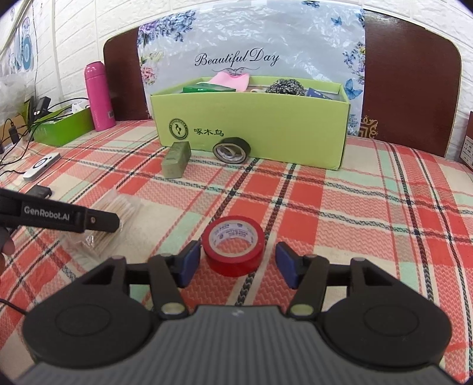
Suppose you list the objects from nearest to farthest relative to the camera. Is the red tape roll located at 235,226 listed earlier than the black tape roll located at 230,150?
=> yes
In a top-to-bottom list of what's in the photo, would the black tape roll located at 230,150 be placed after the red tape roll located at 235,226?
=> no
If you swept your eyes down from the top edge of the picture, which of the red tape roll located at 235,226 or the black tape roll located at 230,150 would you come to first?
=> the black tape roll
